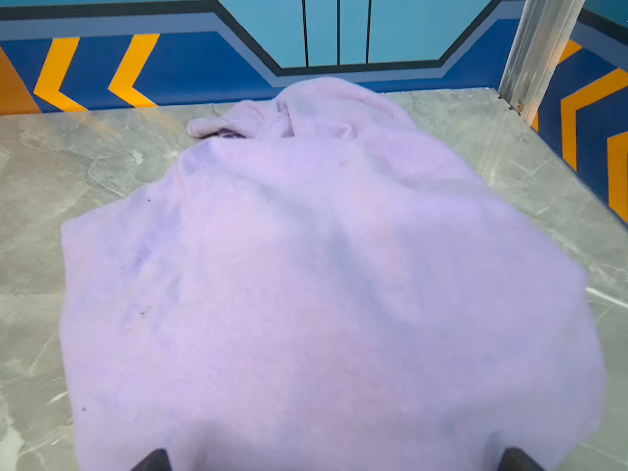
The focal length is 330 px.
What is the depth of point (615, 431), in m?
0.156
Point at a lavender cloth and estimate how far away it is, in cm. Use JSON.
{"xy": [328, 326], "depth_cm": 11.1}
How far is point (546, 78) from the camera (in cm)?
39.2
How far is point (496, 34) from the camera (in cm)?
39.3
